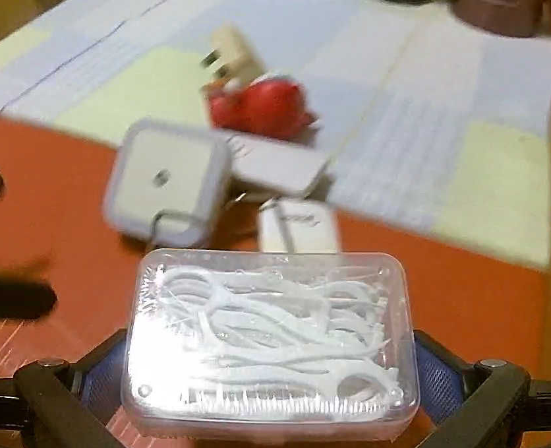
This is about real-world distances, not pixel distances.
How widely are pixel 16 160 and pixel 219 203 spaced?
0.187 metres

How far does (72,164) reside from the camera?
32.5 centimetres

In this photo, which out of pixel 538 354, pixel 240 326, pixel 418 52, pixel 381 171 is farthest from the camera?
pixel 418 52

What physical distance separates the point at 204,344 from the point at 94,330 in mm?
133

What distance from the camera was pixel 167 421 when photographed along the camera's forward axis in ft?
0.357

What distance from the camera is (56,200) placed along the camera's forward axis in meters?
0.299

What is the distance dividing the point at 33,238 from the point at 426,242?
0.232 meters

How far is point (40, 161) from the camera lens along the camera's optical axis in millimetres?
329

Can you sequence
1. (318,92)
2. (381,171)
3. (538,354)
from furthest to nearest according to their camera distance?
1. (318,92)
2. (381,171)
3. (538,354)

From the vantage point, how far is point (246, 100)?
0.308 metres

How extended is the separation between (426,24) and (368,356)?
0.445 meters

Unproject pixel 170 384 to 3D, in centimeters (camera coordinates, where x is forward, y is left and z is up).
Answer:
(11.4, 2.5, -3.9)

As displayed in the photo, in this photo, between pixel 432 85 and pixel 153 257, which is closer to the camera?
pixel 153 257

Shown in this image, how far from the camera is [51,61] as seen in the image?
1.434ft

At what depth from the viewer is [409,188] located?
297 millimetres

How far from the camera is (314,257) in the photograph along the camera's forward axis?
13.7cm

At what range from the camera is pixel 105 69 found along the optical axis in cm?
41.7

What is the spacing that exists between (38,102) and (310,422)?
0.380 metres

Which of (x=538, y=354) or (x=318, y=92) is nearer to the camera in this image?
(x=538, y=354)

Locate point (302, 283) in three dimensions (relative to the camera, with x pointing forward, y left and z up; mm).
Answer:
(132, -7, -16)

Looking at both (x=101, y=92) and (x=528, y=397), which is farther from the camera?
(x=101, y=92)

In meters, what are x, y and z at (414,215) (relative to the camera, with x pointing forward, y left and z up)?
(0.280, -0.081, 0.005)

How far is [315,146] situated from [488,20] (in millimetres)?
284
